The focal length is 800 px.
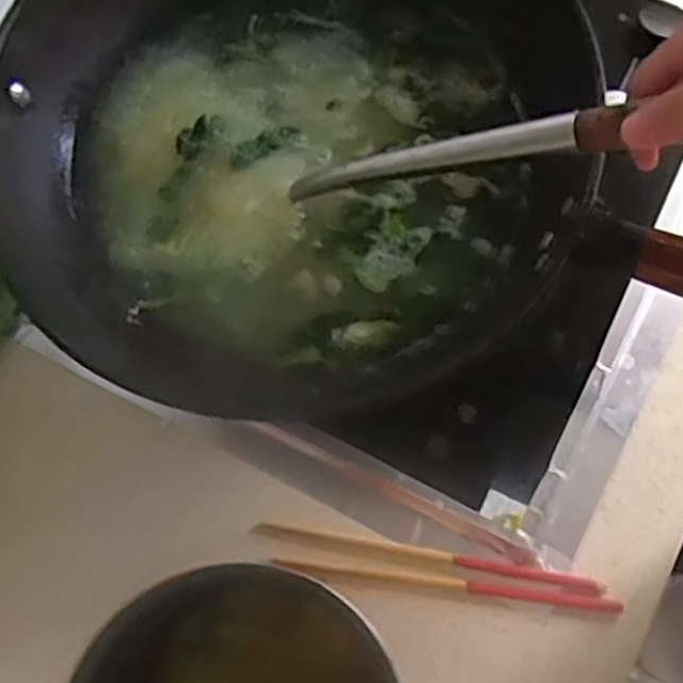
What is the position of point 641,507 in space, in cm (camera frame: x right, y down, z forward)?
(20.8, 11.5, 53.4)

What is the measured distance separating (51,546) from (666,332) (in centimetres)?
46.4

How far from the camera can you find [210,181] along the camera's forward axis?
0.515 meters

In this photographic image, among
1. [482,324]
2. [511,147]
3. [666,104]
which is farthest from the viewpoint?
[482,324]

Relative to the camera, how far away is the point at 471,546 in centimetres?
55.3

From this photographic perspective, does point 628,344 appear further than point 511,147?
Yes

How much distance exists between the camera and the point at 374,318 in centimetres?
48.9

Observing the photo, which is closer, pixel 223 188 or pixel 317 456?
pixel 223 188

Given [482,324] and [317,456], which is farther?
[317,456]

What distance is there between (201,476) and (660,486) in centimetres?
32.2

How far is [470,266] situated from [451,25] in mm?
173

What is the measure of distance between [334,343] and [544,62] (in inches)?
8.88

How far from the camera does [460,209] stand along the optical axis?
0.501 meters

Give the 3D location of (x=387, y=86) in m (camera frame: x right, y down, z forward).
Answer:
(0.032, -0.166, 0.532)

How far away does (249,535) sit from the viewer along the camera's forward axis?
57.1 cm

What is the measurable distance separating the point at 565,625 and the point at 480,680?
0.221 feet

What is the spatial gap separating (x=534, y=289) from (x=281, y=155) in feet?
0.591

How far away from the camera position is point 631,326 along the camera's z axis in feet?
1.856

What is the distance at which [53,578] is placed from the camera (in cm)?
58.4

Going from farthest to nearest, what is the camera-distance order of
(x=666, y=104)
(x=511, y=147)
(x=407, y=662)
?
(x=407, y=662), (x=511, y=147), (x=666, y=104)

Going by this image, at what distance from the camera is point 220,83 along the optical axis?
54.6cm

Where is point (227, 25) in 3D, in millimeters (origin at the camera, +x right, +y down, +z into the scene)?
(-75, -212, 562)

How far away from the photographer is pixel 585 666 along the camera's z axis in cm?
51.7
